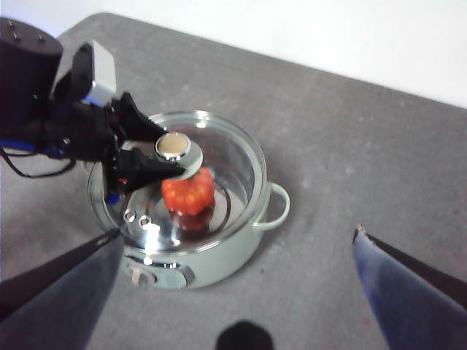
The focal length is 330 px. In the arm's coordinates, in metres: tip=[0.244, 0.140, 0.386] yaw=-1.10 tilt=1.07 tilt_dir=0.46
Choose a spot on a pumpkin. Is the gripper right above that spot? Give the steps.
Pumpkin: at (189, 191)
Spot straight below the gripper: below the image
Offset right in the image ≈ -0.062 m
Offset up in the image ≈ 0.215 m
Image right, in the arm's axes = (cos(yaw), sin(yaw)) = (cos(-1.10), sin(-1.10)) = (0.454, -0.891)
Image up, in the arm's axes = (-sin(yaw), cos(yaw)) = (0.891, 0.454)
Move = offset right × image right + offset up × image up = -0.062 × (0.454, -0.891) + 0.215 × (0.891, 0.454) = (0.163, 0.153) m
New position = tip + move = (0.244, 0.140) + (0.163, 0.153) = (0.407, 0.293) m
Distance to move = √(0.163² + 0.153²) = 0.224 m
Lined up (within 0.02 m)? 0.224 ≥ 0.02, so no
